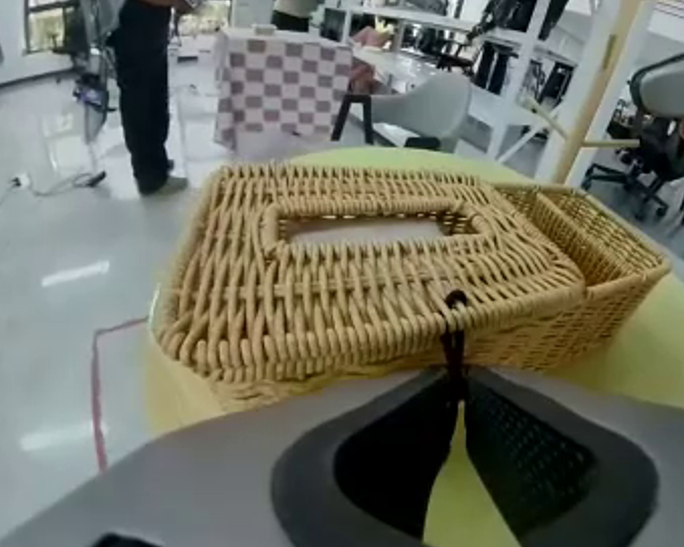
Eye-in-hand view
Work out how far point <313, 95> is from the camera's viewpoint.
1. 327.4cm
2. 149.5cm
2

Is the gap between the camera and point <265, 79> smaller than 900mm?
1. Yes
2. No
2

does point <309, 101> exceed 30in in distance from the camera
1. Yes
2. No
1

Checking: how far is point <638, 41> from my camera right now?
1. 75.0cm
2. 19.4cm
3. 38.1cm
1

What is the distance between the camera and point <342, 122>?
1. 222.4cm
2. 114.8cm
2

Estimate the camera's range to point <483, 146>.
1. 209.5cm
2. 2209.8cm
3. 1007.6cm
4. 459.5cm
1

